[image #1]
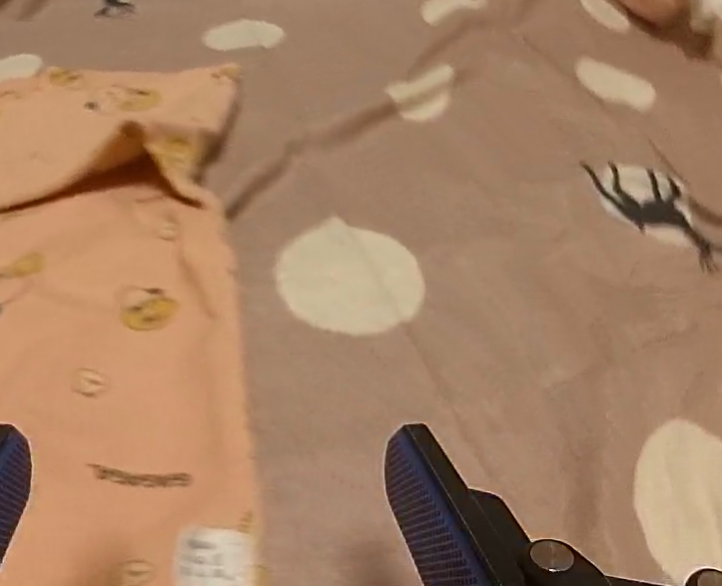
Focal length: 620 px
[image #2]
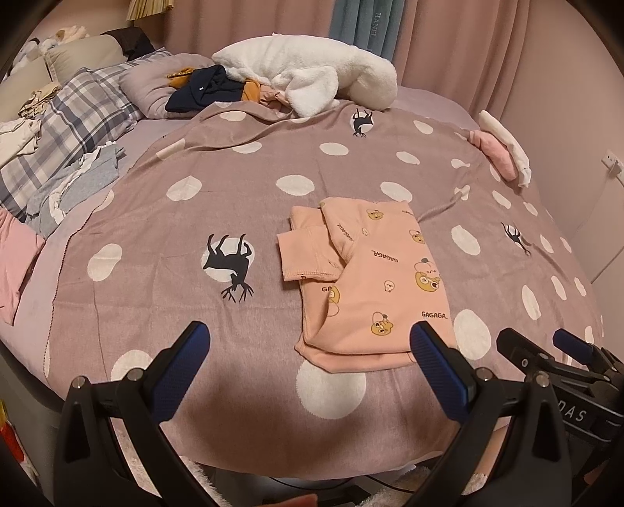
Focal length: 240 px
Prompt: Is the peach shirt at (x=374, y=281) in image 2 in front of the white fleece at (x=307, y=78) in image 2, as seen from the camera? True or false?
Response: true

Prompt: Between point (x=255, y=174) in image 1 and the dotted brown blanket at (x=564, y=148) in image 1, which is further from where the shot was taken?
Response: dotted brown blanket at (x=564, y=148) in image 1

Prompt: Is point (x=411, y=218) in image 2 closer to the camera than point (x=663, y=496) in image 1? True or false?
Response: false

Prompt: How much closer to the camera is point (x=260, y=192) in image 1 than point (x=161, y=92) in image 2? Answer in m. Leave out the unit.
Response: 0.25

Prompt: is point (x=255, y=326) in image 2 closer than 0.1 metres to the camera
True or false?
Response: false

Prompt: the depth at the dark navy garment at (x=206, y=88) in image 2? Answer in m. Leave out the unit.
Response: 0.54

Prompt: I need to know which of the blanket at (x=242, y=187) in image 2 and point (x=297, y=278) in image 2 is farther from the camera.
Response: blanket at (x=242, y=187) in image 2

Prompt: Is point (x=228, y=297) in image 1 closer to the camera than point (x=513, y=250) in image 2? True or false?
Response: true

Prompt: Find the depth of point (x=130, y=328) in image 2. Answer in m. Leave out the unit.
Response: 0.19

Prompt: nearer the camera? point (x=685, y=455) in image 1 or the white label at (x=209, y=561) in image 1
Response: white label at (x=209, y=561) in image 1

